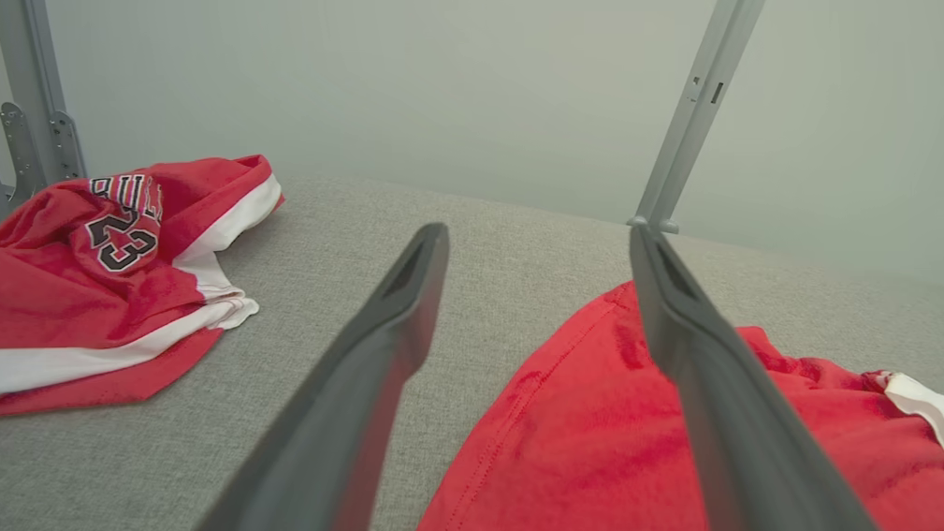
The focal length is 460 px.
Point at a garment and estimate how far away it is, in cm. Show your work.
Pixel: (81, 302)
Opposite edges: (90, 179), (114, 402)
Size in the image = √((114 − 90)² + (402 − 179)²) = 224 px
Physical size ≈ 11.5 cm
Distance = focal length × physical size / size in the image = 460 × 11.5 / 224 = 23.6 cm
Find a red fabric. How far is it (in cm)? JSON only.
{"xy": [568, 489], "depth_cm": 21.8}
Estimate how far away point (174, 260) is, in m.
0.286
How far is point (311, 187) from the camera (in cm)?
43.3
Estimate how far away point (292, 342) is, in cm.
27.0
